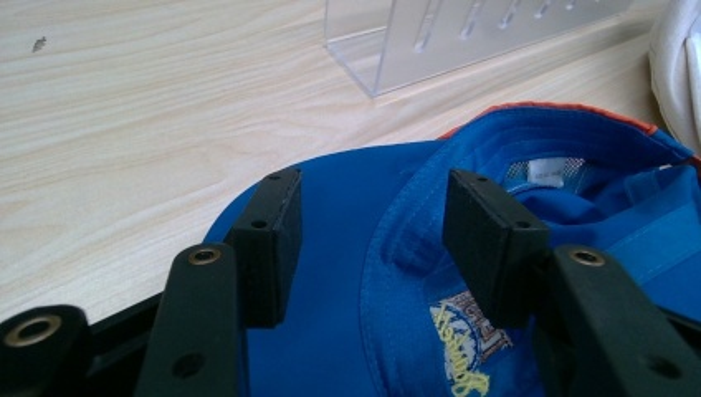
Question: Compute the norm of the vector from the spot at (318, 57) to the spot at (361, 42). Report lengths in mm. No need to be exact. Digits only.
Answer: 36

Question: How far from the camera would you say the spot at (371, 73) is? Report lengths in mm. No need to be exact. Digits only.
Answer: 244

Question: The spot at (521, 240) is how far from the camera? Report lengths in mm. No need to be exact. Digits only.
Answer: 76

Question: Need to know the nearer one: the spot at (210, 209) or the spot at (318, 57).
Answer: spot at (210, 209)

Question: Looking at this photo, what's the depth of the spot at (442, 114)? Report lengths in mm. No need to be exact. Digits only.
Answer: 233

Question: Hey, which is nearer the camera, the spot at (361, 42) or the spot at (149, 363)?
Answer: spot at (149, 363)

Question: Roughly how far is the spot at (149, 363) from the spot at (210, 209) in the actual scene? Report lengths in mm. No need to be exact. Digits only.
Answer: 133

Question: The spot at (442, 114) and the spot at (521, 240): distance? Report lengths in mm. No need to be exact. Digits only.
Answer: 170

